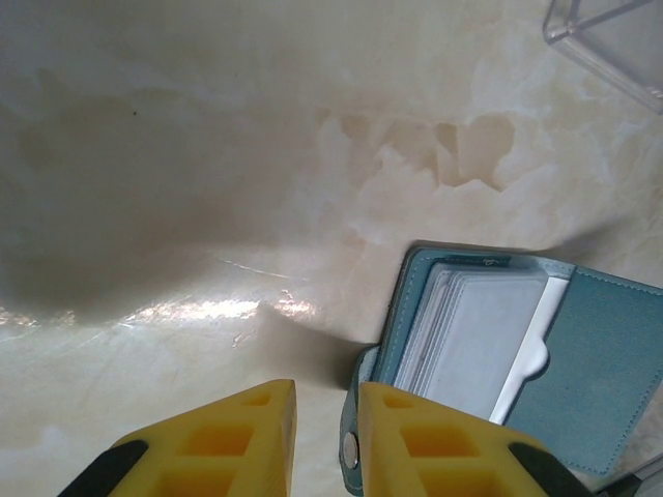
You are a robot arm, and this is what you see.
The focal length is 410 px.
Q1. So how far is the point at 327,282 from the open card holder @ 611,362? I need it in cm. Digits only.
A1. 15.5

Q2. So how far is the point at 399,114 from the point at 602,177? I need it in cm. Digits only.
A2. 13.0

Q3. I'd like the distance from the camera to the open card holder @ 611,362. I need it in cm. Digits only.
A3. 19.3

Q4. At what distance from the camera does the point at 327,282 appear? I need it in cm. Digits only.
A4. 13.4

